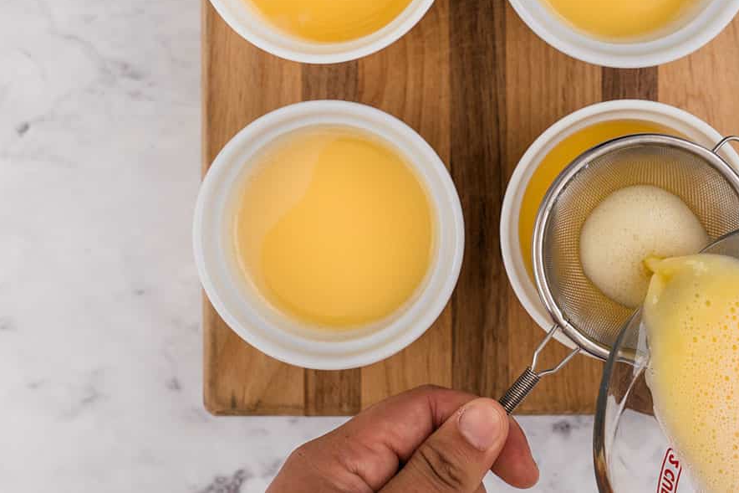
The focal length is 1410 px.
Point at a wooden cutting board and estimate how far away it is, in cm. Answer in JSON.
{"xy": [461, 77], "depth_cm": 50.4}
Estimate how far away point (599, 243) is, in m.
0.49
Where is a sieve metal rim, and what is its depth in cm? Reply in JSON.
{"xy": [580, 166], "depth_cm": 48.1}
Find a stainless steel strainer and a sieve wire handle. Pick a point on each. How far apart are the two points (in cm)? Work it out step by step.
Stainless steel strainer: at (588, 192), depth ~ 49.1 cm
Sieve wire handle: at (532, 376), depth ~ 47.0 cm
Gap in the image plane ~ 6.3 cm
Depth gap = 49.1 - 47.0 = 2.1 cm
Distance = sqrt(gap in the image plane**2 + depth gap**2) = sqrt(6.3**2 + 2.1**2) = 6.6 cm
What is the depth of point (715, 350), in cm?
40.4
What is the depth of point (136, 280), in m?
0.54
